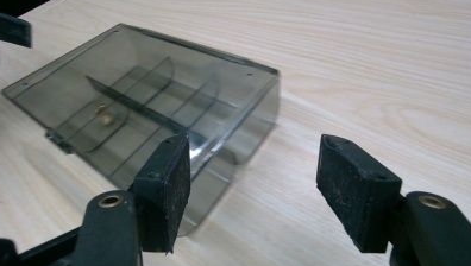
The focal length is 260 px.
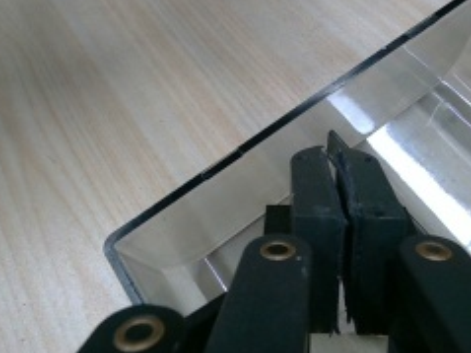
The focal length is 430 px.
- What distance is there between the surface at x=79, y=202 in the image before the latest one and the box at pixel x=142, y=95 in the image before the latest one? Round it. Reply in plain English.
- Straight-line distance, the surface at x=79, y=202 in the image before the latest one to the box at pixel x=142, y=95 in the image before the latest one: 5 inches.
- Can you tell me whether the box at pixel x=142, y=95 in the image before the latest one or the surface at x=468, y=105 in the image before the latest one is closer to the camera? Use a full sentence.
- Comparing the box at pixel x=142, y=95 in the image before the latest one with the surface at x=468, y=105 in the image before the latest one, the nearer to the camera is the surface at x=468, y=105 in the image before the latest one.
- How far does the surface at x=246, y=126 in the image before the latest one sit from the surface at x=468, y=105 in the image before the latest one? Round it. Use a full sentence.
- The estimated distance from the surface at x=246, y=126 in the image before the latest one to the surface at x=468, y=105 in the image before the latest one is 7 inches.
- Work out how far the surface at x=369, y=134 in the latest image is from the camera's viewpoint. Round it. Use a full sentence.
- The distance from the camera to the surface at x=369, y=134 in the latest image is 6 inches.
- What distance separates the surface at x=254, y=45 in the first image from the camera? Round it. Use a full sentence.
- The picture puts the surface at x=254, y=45 in the first image at a depth of 11 inches.
